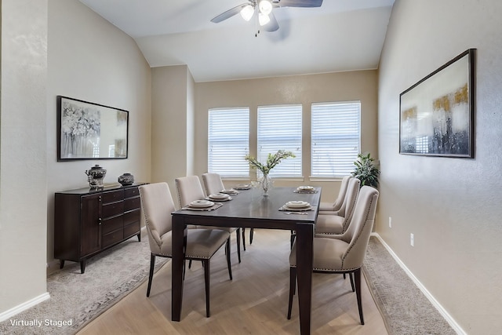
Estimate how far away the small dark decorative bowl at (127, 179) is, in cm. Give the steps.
Opposite edges: (118, 179), (134, 179)
Real size ≈ 23.3 cm
Size in the image = 134 - 118 = 16 px
Focal length ≈ 270 px
Distance from the camera = focal length × real size / size in the image = 270 × 23.3 / 16 = 393.2 cm
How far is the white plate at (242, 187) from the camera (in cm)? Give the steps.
Opposite edges: (233, 187), (252, 187)
Real size ≈ 27.1 cm
Size in the image = 252 - 233 = 19 px
Distance from the camera = focal length × real size / size in the image = 270 × 27.1 / 19 = 385.1 cm
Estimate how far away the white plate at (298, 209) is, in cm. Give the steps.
Opposite edges: (281, 207), (312, 209)
Real size ≈ 26.2 cm
Size in the image = √((312 - 281)² + (209 - 207)²) = 31 px
Distance from the camera = focal length × real size / size in the image = 270 × 26.2 / 31 = 228.2 cm
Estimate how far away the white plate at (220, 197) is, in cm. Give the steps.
Opposite edges: (208, 196), (230, 196)
Real size ≈ 24.2 cm
Size in the image = 230 - 208 = 22 px
Distance from the camera = focal length × real size / size in the image = 270 × 24.2 / 22 = 297.0 cm
